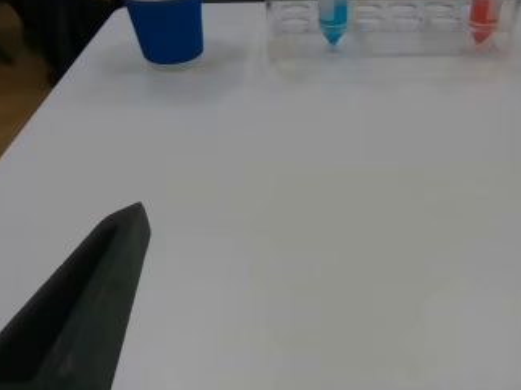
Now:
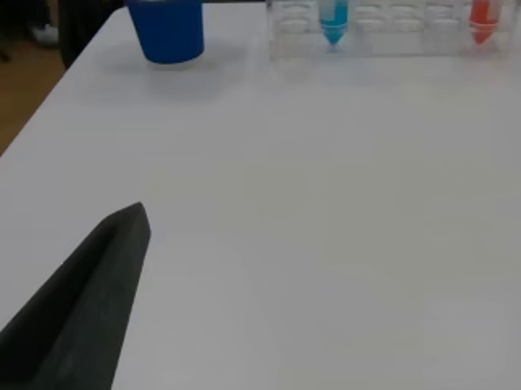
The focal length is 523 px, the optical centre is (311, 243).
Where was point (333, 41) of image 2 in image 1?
[332, 41]
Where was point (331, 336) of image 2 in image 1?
[330, 336]
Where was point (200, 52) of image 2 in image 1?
[200, 53]
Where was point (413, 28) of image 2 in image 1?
[413, 28]
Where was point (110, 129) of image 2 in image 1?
[110, 130]
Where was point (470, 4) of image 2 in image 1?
[469, 3]
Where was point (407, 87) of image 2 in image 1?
[406, 87]
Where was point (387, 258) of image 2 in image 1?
[387, 259]
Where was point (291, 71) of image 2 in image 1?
[290, 71]
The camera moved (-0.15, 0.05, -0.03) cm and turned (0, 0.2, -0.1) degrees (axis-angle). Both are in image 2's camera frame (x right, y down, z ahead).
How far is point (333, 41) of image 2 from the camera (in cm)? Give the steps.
Same point in image 1: (332, 41)
Lens distortion: small
With the camera's turn undone = (332, 41) rotated by (0, -0.2, 0.1) degrees = (331, 41)
Shift in x = 331 - 333 = -2 px, too small to triangulate
Depth ≈ 51.1 cm
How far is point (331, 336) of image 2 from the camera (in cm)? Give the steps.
Same point in image 1: (330, 336)
Lens distortion: small
With the camera's turn undone = (330, 336) rotated by (0, -0.2, 0.1) degrees = (328, 336)
Shift in x = 328 - 331 = -3 px, too small to triangulate
Depth ≈ 27.4 cm
